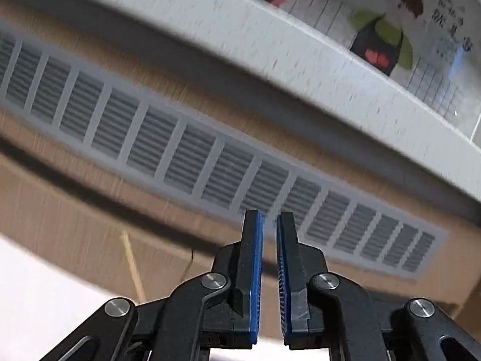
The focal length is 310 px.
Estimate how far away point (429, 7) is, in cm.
88.2
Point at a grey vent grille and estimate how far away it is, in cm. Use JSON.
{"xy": [157, 143], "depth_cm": 26.2}
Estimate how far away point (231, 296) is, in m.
0.078
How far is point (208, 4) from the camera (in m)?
0.225
